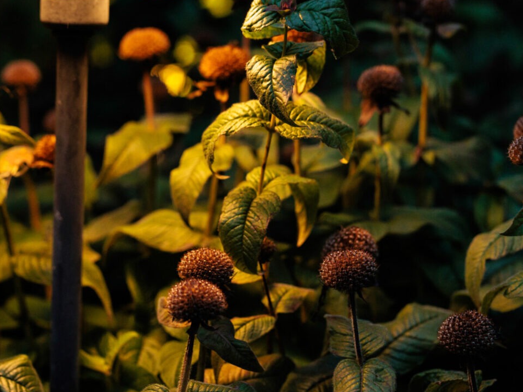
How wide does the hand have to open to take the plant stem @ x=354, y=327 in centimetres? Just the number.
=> 0.3
